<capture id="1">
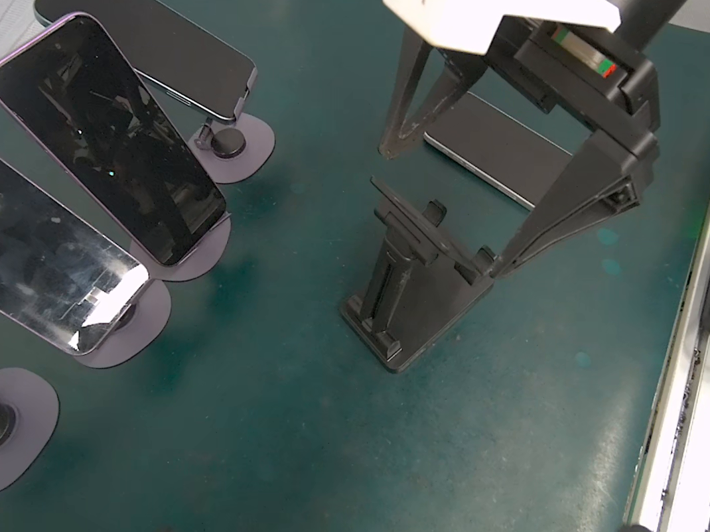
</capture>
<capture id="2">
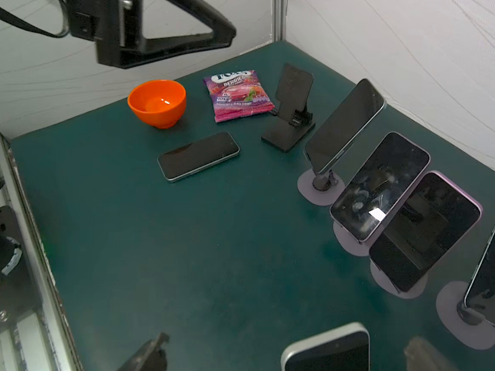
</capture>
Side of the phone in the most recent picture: right.
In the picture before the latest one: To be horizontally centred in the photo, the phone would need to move right.
